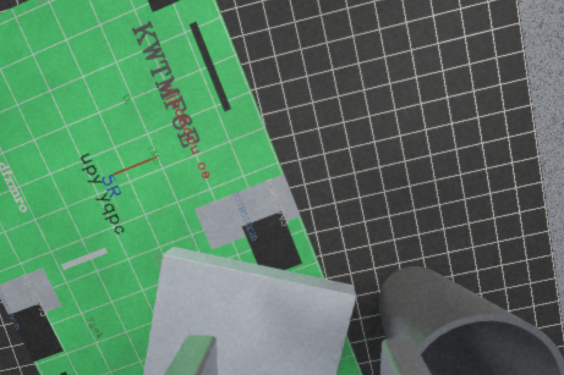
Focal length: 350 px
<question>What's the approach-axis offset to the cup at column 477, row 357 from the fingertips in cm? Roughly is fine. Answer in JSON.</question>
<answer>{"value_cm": 6}</answer>
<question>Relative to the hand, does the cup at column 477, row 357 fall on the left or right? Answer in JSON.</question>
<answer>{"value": "right"}</answer>
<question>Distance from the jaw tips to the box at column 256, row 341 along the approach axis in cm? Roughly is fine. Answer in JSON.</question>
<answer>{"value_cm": 8}</answer>
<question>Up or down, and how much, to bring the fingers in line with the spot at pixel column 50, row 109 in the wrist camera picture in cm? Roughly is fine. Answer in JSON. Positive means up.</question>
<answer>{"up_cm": 11}</answer>
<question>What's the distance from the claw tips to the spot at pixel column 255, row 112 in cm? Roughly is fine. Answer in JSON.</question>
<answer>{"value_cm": 16}</answer>
